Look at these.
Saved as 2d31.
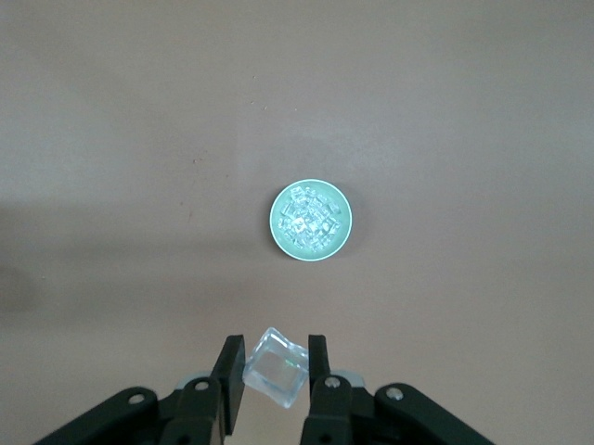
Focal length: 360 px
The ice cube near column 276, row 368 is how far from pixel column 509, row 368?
Approximately 28 inches
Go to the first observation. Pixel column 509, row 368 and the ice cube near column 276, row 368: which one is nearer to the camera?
The ice cube near column 276, row 368
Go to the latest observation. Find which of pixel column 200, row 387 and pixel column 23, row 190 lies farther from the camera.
Pixel column 23, row 190
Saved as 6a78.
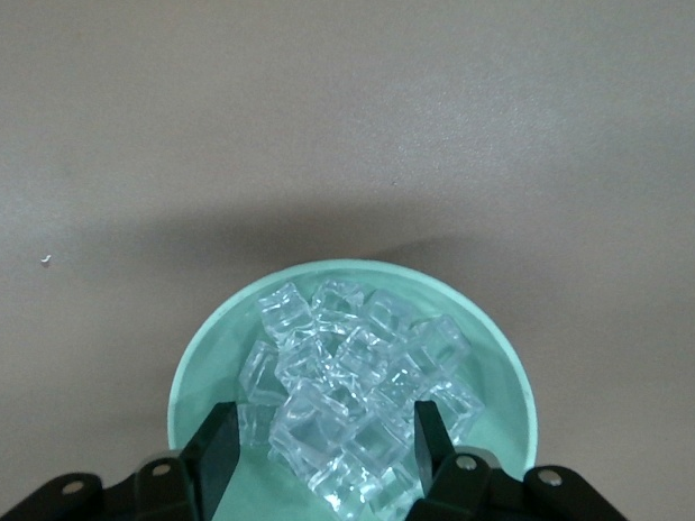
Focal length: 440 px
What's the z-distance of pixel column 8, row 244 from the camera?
Approximately 8 inches
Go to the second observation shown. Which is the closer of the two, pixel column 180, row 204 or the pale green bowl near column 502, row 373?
The pale green bowl near column 502, row 373
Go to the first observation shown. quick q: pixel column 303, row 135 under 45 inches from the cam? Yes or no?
Yes
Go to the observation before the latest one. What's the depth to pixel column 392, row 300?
Approximately 26 inches
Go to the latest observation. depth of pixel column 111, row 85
Approximately 8 inches
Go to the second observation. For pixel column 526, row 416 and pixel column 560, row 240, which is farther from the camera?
Pixel column 560, row 240
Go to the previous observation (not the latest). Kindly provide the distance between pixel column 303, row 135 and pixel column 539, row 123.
Approximately 17 inches
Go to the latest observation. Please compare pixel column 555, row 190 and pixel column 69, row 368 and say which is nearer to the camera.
Pixel column 555, row 190
